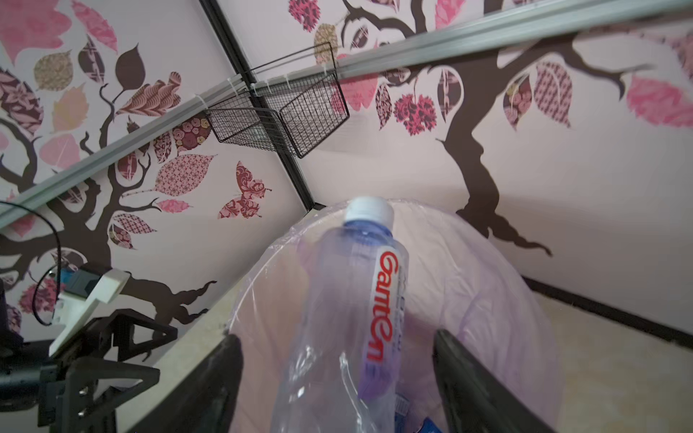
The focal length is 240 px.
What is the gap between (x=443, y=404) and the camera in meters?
0.089

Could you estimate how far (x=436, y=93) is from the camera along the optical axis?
0.402 metres

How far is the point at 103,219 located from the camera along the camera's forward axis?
0.559 m

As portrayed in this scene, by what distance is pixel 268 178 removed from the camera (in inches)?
32.37

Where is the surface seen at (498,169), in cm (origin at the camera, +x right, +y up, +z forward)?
(27.8, 5.7, 41.5)

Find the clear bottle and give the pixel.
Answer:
(348, 299)

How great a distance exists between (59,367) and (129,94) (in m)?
0.517

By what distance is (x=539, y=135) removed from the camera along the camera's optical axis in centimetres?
34.6

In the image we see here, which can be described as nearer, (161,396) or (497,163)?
(497,163)

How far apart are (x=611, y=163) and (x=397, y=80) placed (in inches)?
12.49

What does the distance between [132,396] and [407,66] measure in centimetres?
55.9

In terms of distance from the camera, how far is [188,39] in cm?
59.3

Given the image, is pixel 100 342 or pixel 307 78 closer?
pixel 100 342

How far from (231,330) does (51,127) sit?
0.573 meters

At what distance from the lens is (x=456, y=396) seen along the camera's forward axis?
78 millimetres

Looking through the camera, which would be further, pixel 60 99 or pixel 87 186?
pixel 87 186

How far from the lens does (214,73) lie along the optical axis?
0.648 m

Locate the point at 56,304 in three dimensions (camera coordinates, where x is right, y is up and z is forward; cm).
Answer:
(-31.6, -10.5, 27.3)
